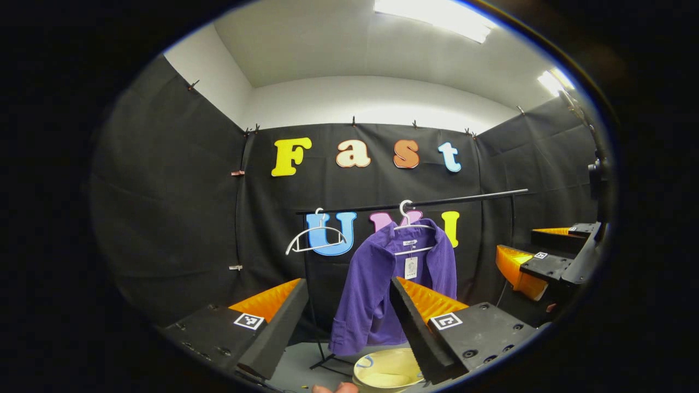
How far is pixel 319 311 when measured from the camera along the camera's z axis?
100.3 centimetres

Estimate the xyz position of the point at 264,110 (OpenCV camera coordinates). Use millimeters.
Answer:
(-1024, -1210, 1681)

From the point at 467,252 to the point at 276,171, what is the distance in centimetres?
159.2

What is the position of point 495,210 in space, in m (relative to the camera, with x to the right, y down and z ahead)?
(1.138, 0.109, 0.996)

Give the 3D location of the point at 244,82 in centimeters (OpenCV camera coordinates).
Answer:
(-137.6, -174.6, 148.0)

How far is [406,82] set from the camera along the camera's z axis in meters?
1.758

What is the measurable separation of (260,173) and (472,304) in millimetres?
2125

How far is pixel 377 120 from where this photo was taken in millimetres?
1334

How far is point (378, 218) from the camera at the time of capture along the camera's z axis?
110.2 centimetres

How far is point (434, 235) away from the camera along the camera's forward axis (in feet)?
1.851

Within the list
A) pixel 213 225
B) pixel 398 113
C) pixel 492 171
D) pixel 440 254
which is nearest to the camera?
pixel 440 254

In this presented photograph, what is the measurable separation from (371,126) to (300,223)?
38.71 inches

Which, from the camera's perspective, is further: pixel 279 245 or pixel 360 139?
pixel 360 139

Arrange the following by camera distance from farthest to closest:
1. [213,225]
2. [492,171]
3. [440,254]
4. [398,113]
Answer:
[398,113], [492,171], [213,225], [440,254]

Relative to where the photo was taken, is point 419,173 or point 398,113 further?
point 398,113

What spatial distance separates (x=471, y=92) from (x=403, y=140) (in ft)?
7.180

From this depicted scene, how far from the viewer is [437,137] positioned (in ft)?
4.072

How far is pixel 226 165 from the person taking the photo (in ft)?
3.108

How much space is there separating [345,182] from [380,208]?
574mm

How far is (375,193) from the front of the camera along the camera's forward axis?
3.791 feet

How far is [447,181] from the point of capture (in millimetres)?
1170

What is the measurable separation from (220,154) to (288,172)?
504 millimetres

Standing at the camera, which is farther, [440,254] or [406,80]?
[406,80]
